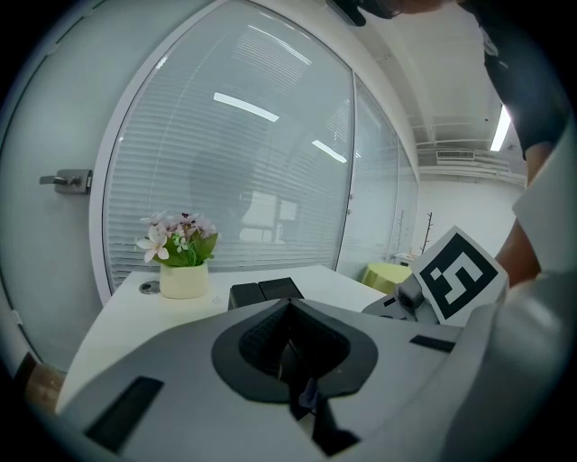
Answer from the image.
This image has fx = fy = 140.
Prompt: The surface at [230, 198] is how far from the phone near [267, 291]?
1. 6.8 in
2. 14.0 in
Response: 2

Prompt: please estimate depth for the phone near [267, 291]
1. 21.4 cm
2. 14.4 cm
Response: 1

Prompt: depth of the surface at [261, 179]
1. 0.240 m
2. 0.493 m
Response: 2

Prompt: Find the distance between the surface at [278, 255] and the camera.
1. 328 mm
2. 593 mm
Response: 2

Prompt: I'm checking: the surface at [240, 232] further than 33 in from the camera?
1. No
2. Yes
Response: 1

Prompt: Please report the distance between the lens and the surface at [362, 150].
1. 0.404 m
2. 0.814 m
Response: 2

